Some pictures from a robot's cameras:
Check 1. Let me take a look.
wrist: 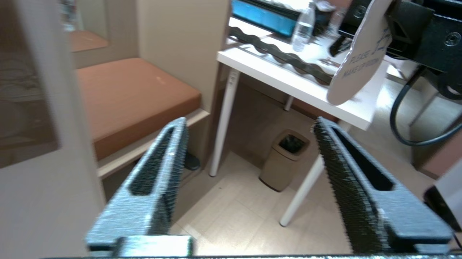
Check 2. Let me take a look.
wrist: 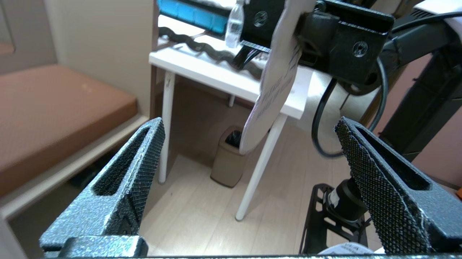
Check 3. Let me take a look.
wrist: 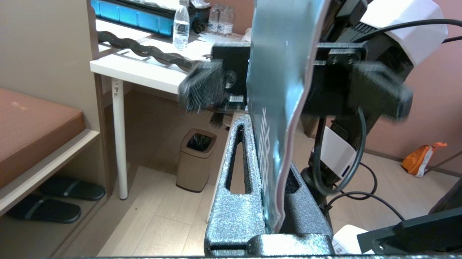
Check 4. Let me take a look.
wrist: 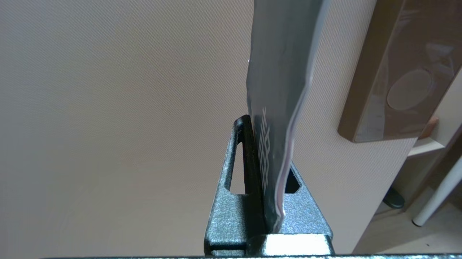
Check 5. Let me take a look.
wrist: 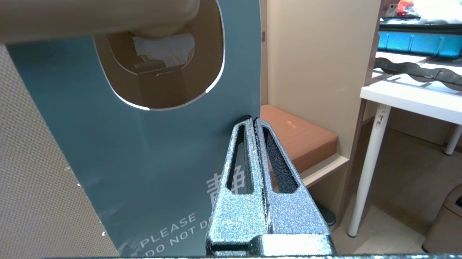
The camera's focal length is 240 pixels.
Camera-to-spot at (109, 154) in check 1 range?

Around 76.0 cm

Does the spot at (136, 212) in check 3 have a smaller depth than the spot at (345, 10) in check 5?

No

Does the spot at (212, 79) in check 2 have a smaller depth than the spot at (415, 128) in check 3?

Yes

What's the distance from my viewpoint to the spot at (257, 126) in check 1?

Around 180.1 cm

